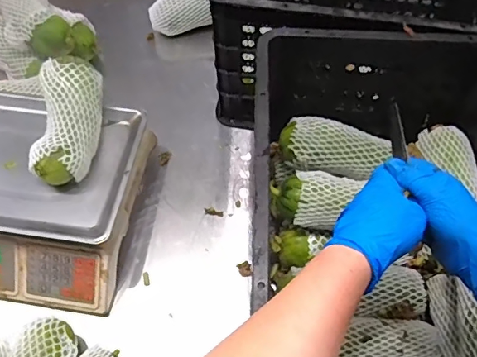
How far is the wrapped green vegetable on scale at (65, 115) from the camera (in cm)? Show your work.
Opposite edges: (74, 60), (58, 186)
True span: about 18.9 cm
Span in the image = sqrt((74 - 58)^2 + (186 - 60)^2) = 127 px
Focal length: about 470 px
Distance from the camera = focal length * true span / span in the image = 470 * 18.9 / 127 = 69.9 cm
